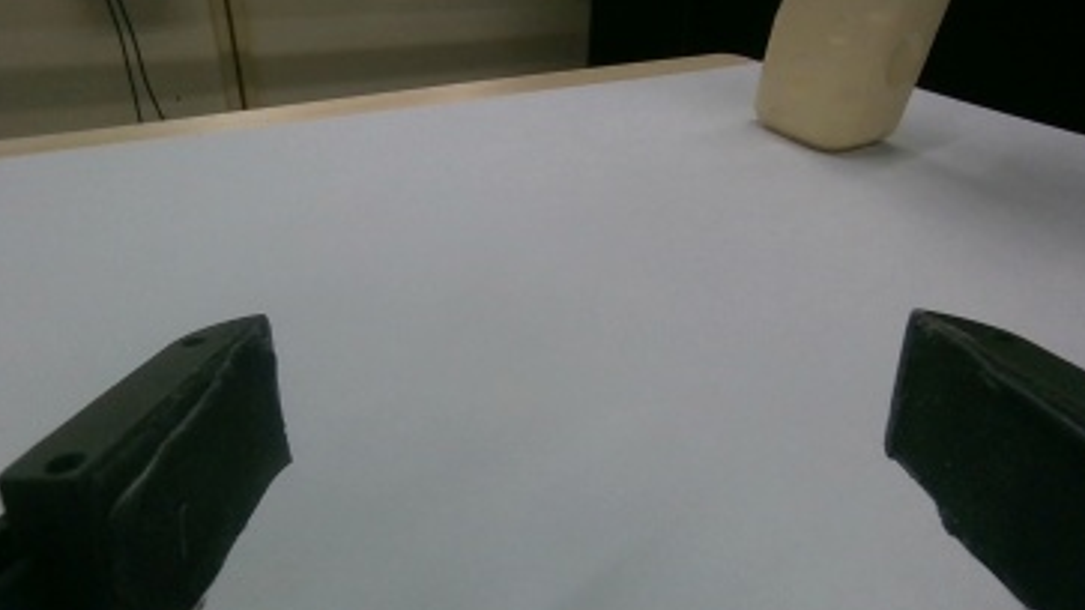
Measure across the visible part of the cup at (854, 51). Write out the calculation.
Real span ≈ 10.0 cm
Endpoints: (776, 24), (920, 75)
Span in the image = √((920 − 776)² + (75 − 24)²) = 153 px
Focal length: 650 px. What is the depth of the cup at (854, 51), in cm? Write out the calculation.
Distance from the camera = focal length × real span ÷ span in the image = 650 × 10.0 ÷ 153 = 42.5 cm
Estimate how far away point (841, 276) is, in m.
0.303
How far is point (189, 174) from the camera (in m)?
0.342
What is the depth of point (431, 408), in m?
0.214
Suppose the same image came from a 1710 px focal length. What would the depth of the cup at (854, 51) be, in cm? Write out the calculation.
Distance from the camera = focal length × real span ÷ span in the image = 1710 × 10.0 ÷ 153 = 111.8 cm
